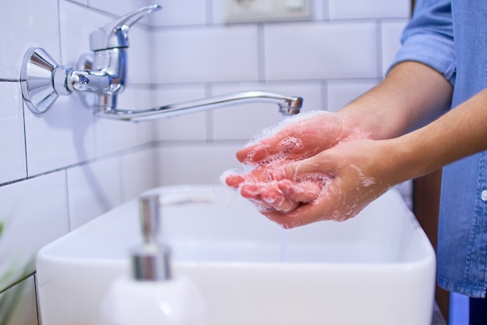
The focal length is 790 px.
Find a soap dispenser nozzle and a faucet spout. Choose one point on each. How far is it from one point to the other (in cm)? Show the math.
Soap dispenser nozzle: pixel (151, 249), depth: about 48.3 cm
Faucet spout: pixel (204, 105), depth: about 82.0 cm
Offset across the image: about 11.3 cm
Depth offset = 82.0 - 48.3 = 33.7 cm
Total distance = sqrt(offset across the image^2 + depth offset^2) = sqrt(11.3^2 + 33.7^2) = 35.5 cm
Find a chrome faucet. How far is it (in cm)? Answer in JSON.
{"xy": [111, 79], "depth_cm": 80.6}
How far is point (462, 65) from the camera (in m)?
0.809
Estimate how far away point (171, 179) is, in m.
1.084
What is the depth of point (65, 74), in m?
0.753
